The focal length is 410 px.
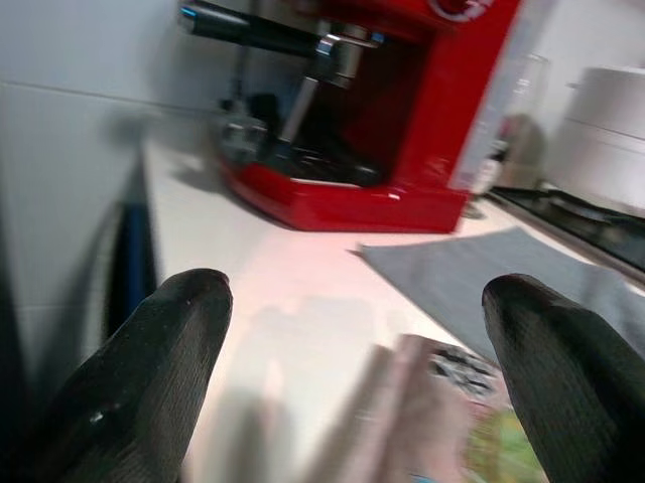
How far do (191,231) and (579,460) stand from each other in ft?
0.980

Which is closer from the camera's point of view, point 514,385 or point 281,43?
point 514,385

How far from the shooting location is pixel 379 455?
0.163 m

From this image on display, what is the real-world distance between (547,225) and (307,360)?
45.4cm

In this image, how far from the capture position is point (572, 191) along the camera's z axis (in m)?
0.567

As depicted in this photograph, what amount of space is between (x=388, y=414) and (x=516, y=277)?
0.360 feet

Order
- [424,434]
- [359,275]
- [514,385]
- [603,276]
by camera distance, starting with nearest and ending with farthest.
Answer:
1. [514,385]
2. [424,434]
3. [359,275]
4. [603,276]

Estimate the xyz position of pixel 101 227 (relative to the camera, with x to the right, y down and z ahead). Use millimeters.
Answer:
(-278, -17, 515)

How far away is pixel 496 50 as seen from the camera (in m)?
0.355

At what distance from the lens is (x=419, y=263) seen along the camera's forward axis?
1.191 feet

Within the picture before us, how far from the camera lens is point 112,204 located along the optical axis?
1.662ft

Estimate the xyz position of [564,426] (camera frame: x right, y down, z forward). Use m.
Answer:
(0.041, 0.032, 0.070)

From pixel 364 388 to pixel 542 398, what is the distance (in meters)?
0.144

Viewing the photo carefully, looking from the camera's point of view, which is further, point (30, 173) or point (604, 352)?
point (30, 173)

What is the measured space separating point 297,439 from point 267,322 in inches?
3.13

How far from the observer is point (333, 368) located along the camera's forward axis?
220 millimetres

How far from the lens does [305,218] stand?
1.178 ft

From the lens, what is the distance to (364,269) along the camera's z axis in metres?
0.333

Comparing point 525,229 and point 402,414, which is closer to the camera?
point 402,414

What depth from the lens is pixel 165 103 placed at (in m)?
0.476

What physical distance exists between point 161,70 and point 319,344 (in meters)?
0.381

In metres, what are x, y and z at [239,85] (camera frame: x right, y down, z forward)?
(-0.072, -0.136, 0.356)

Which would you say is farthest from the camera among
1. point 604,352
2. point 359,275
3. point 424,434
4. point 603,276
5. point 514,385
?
point 603,276
